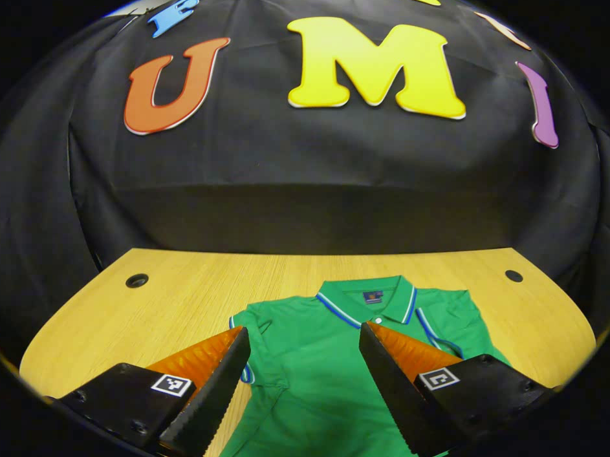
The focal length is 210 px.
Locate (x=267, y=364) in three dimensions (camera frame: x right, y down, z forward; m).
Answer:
(-0.047, 0.190, 0.202)

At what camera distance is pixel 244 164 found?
0.346 meters

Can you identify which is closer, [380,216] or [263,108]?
[263,108]

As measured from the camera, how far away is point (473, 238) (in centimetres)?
41.4

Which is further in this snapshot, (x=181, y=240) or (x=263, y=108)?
(x=181, y=240)

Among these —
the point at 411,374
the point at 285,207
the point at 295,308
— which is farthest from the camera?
the point at 285,207

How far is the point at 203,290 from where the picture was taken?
13.37 inches

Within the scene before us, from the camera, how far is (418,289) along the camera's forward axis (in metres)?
0.328

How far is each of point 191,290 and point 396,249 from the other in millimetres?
443

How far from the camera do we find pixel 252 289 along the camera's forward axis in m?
0.351

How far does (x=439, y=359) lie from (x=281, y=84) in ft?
1.444

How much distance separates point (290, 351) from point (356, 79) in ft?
1.611

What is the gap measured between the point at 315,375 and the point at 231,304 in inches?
7.56

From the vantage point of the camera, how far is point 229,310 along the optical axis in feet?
0.978

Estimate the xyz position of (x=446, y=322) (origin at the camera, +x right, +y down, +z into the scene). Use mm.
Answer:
(234, 176, 252)

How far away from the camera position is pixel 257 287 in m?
0.358

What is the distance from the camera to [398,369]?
75 mm
